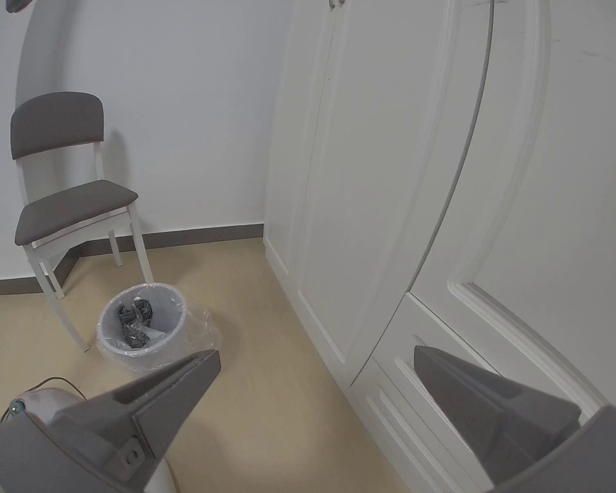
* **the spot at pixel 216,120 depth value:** 87.1 centimetres
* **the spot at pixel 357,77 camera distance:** 35.3 centimetres
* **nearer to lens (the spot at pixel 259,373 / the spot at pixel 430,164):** the spot at pixel 430,164
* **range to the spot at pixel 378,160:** 34.7 centimetres
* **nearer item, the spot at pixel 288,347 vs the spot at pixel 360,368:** the spot at pixel 360,368
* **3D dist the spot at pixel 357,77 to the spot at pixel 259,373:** 80.7 centimetres
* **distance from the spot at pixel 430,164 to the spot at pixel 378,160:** 10.8 centimetres
